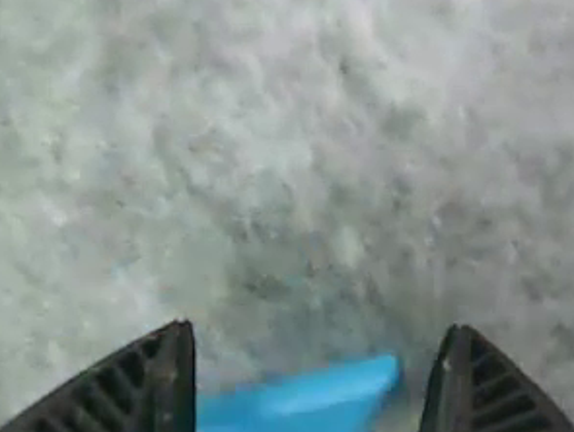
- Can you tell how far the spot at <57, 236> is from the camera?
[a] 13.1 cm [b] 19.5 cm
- a
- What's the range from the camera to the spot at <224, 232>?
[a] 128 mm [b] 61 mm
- a
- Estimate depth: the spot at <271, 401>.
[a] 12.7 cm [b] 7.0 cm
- a
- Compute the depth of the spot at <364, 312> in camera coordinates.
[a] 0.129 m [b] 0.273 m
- a
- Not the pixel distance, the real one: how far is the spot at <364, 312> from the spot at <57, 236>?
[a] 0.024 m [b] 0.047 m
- b
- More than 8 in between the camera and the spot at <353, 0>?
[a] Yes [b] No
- b
